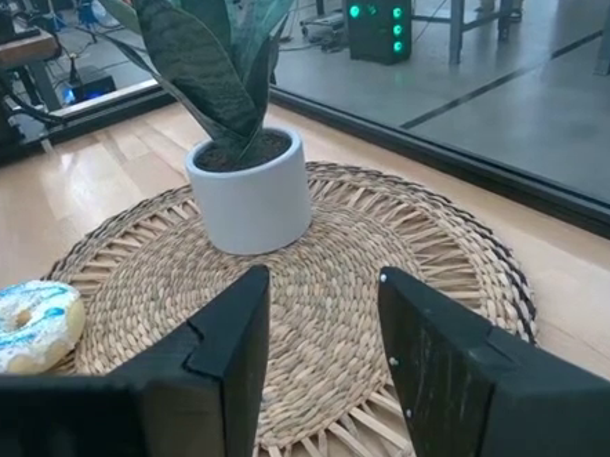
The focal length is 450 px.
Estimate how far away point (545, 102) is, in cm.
219.1
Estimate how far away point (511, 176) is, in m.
0.378
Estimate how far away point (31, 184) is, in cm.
57.8
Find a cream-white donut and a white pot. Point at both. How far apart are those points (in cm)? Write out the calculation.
Cream-white donut: at (17, 334), depth ≈ 29.0 cm
White pot: at (253, 200), depth ≈ 33.9 cm
Gap across the image ≈ 17.7 cm
Depth gap = 33.9 − 29.0 = 4.9 cm
Total distance = √(gap across the image² + depth gap²) = √(17.7² + 4.9²) = 18.4 cm
